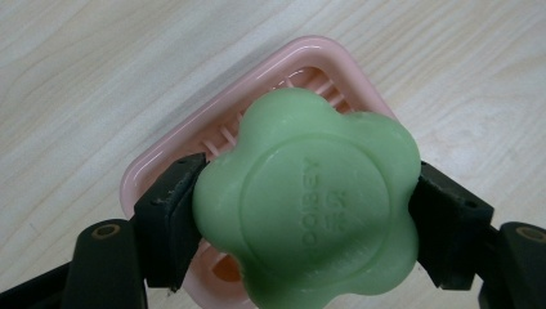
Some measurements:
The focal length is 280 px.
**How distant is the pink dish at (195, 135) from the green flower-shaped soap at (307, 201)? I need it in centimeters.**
7.4 centimeters

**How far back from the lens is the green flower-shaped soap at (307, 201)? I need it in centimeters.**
7.1 centimeters

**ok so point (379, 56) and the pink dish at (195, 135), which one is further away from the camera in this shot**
Point (379, 56)

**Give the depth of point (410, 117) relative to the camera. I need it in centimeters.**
16.0 centimeters

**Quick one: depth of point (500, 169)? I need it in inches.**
6.5 inches

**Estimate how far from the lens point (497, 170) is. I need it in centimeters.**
16.4 centimeters

